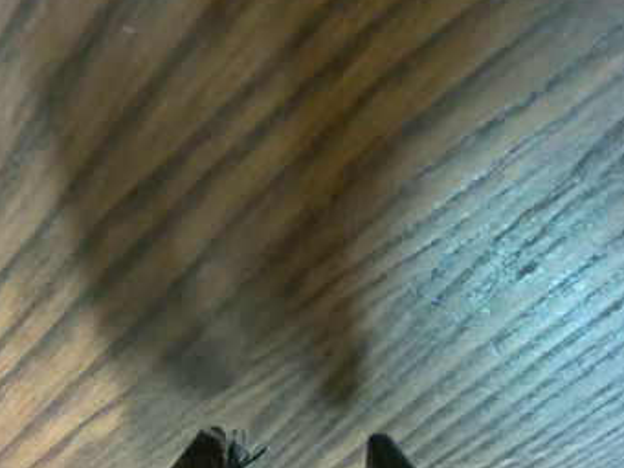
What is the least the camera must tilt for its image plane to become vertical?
approximately 59 deg

